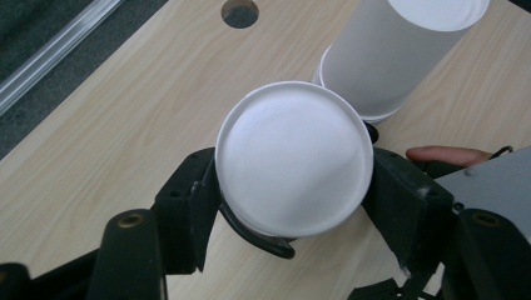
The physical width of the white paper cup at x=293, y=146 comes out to 5 cm.
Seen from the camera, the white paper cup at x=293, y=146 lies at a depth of 9 cm.
